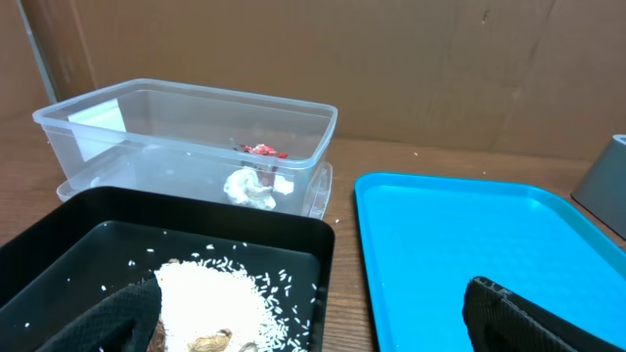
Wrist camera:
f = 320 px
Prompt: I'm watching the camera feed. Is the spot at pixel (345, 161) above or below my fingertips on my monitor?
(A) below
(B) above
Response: (B)

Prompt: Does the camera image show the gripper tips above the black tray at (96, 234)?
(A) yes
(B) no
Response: (B)

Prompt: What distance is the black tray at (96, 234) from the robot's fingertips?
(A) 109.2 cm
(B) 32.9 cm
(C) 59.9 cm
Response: (B)

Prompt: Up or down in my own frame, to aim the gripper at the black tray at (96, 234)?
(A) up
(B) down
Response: (B)

